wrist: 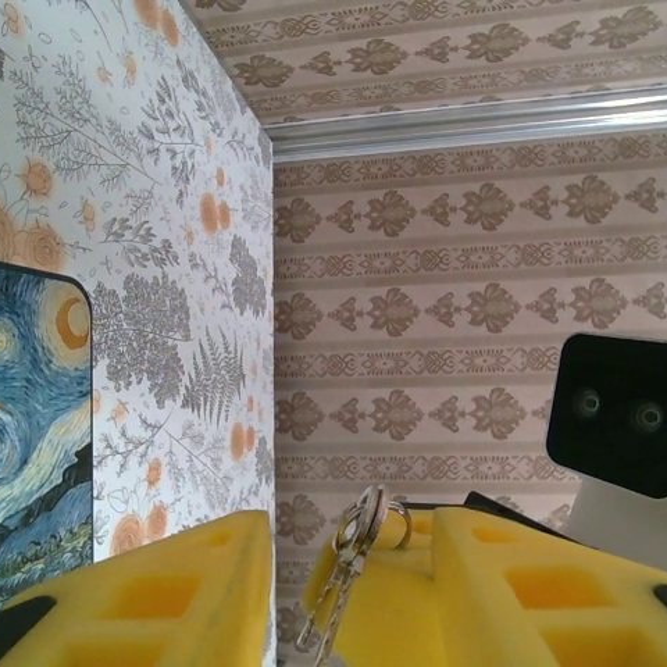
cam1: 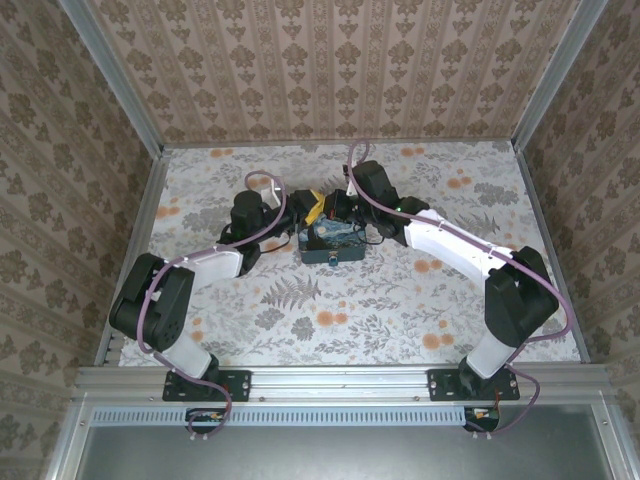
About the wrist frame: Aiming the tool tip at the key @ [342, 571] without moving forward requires 2 millimetres left and 8 millimetres down.
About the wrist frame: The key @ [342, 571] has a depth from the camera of 96 millimetres.
